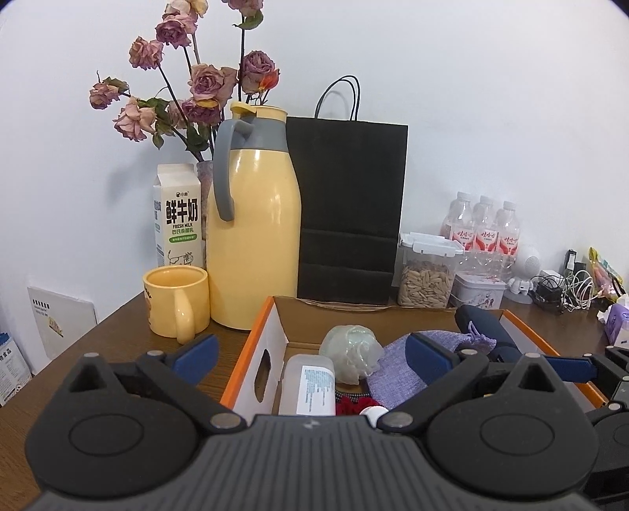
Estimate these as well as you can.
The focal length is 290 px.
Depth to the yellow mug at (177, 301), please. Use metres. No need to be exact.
About 0.33 m
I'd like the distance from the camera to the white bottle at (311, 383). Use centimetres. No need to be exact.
About 21 cm
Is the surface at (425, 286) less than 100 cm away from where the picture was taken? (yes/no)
Yes
